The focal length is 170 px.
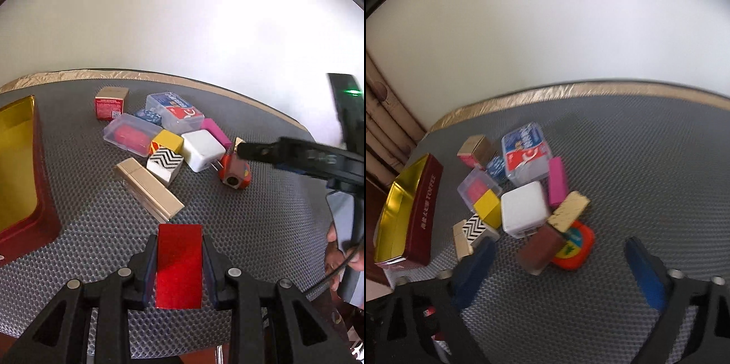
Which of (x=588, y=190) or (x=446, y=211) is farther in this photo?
(x=446, y=211)

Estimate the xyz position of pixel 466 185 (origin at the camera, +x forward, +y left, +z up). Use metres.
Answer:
(0.264, 0.137, -0.005)

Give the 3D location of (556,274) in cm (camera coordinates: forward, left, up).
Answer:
(15.0, -0.7, -8.9)

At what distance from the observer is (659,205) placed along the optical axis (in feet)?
0.496

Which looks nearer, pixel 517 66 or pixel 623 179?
pixel 623 179

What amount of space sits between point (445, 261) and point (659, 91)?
19.01 inches

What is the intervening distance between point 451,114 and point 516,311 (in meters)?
0.655

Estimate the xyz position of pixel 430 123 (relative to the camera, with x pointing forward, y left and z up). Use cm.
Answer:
(70.6, 62.1, 31.0)

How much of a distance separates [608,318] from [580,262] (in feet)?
0.210

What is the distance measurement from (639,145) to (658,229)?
114mm

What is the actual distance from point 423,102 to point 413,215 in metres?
0.661

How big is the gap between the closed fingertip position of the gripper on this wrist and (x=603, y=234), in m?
0.055

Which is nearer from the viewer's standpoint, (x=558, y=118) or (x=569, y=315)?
(x=569, y=315)

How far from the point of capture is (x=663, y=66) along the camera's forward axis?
269 mm

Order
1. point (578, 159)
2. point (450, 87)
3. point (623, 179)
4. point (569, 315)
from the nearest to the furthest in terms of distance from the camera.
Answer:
1. point (569, 315)
2. point (623, 179)
3. point (578, 159)
4. point (450, 87)

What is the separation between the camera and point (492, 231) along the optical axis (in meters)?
0.194

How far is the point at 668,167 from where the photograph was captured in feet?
0.554

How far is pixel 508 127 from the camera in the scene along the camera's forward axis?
1.047ft

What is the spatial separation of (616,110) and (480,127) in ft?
0.964

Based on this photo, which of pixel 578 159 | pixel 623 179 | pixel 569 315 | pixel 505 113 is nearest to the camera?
pixel 569 315

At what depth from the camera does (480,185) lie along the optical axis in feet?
0.820

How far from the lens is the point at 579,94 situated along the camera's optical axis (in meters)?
0.312

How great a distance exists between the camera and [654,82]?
0.974 ft

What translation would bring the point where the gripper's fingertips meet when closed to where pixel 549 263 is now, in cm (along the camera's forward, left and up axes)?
(3.1, 0.8, -3.9)

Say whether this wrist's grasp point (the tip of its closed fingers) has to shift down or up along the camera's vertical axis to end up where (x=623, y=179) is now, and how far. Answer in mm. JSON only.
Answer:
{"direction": "up", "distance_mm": 47}

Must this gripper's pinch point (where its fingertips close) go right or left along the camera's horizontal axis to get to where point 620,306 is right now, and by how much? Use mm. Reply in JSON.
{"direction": "right", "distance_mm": 54}

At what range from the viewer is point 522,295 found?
0.147m
